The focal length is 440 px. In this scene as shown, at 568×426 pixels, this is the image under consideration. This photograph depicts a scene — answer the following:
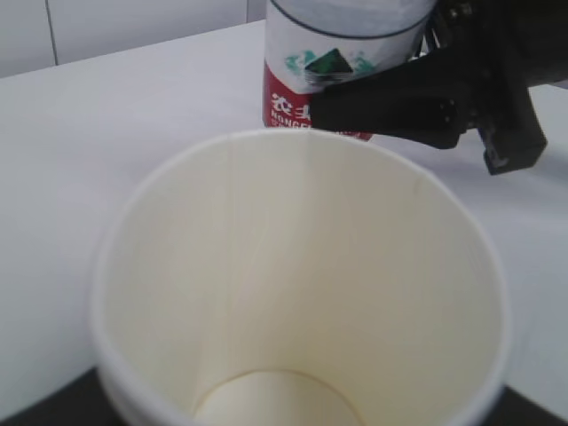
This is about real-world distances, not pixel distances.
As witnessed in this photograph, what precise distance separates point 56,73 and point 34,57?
3.0 centimetres

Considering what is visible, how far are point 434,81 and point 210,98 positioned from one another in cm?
23.2

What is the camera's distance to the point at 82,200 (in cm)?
22.6

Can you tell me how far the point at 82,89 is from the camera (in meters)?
0.348

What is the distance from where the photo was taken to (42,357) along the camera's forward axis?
0.149 meters

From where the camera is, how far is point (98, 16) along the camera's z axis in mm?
417

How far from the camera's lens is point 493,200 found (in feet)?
0.916

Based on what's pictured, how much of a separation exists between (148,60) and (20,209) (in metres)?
0.252

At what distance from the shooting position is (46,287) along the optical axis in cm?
17.5

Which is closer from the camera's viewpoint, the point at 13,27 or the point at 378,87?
the point at 378,87

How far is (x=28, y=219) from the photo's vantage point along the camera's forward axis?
0.684ft

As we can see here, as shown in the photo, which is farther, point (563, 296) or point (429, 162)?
point (429, 162)

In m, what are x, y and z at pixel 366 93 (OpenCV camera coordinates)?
(0.032, -0.041, 0.169)

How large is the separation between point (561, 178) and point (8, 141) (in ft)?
1.217

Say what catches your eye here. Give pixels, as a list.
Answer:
- cup [302, 293]

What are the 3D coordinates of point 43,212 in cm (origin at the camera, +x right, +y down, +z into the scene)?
(-11.7, 0.7, 21.4)

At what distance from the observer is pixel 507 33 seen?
0.565 feet

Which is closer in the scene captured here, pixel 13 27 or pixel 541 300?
pixel 541 300
